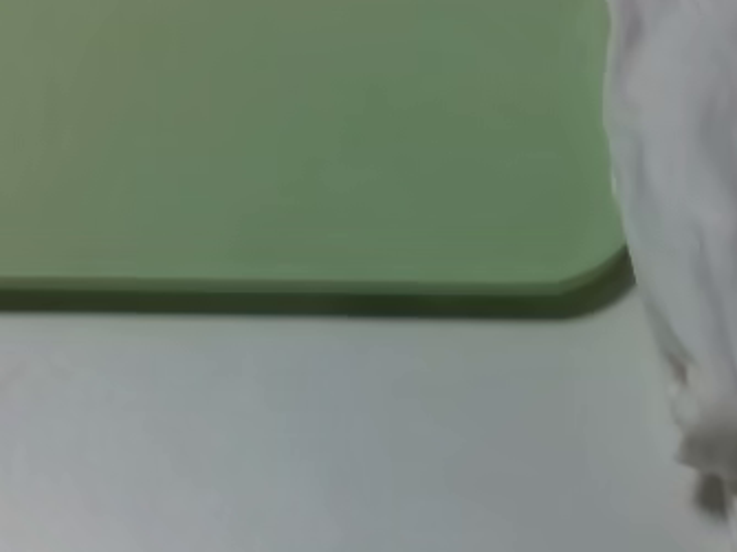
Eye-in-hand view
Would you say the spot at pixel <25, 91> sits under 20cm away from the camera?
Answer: nope
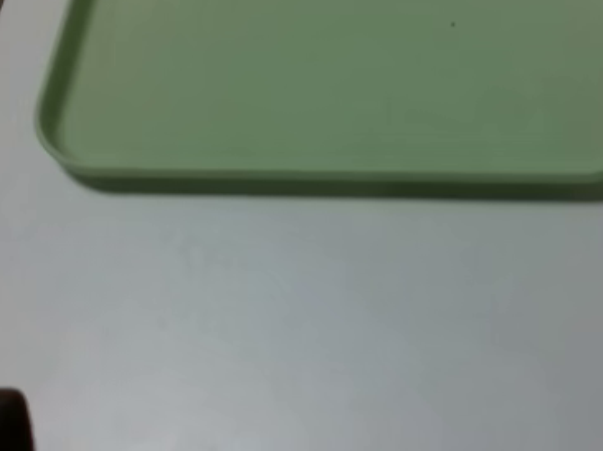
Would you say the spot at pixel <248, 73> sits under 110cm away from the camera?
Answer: yep
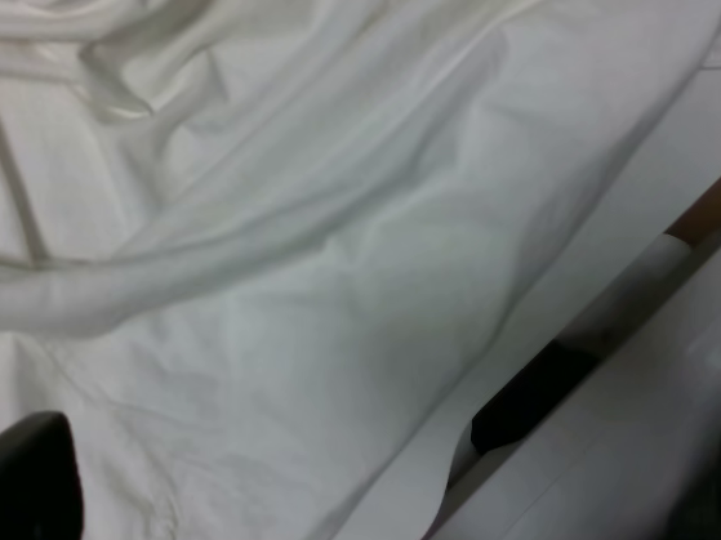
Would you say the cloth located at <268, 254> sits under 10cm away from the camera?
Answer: nope
